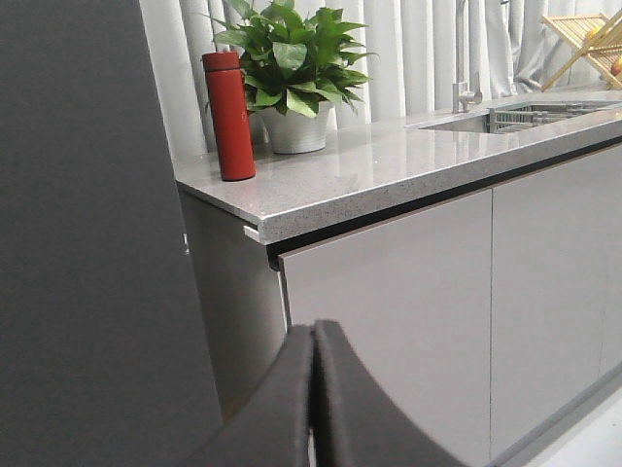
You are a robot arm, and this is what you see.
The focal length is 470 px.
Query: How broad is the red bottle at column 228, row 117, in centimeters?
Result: approximately 6.1 cm
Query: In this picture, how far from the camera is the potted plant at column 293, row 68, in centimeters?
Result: approximately 94.3 cm
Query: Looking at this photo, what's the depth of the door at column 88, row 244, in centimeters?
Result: approximately 52.9 cm
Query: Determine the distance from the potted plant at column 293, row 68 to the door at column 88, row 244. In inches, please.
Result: approximately 22.4 in
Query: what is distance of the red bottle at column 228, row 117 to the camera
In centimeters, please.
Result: approximately 84.9 cm
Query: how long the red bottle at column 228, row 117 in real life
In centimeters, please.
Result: approximately 22.4 cm
